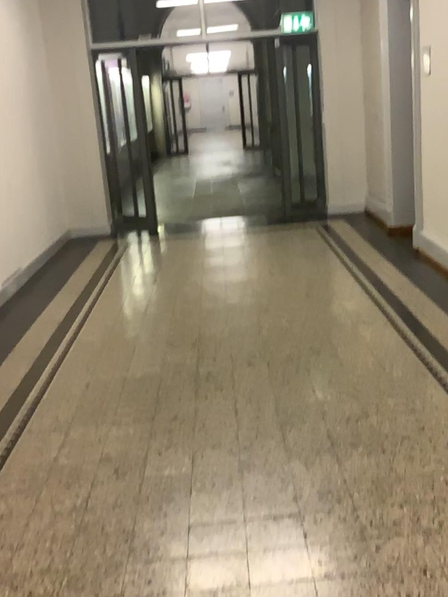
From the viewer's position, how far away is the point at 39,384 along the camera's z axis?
4.41m

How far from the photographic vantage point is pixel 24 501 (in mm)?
3142

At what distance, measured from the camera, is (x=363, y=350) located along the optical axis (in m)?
4.48

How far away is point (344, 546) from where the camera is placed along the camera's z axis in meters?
2.64

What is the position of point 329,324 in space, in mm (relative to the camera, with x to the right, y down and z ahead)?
(654, 161, 4983)

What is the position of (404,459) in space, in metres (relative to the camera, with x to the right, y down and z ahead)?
(0.71, 0.64, 3.19)

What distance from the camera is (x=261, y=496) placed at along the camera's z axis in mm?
3005

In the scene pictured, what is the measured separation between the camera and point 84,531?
289 centimetres

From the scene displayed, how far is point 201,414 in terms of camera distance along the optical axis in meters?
3.82

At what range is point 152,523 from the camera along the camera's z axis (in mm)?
2899

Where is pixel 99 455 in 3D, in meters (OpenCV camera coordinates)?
(-0.53, 0.67, 3.48)

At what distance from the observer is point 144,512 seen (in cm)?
298
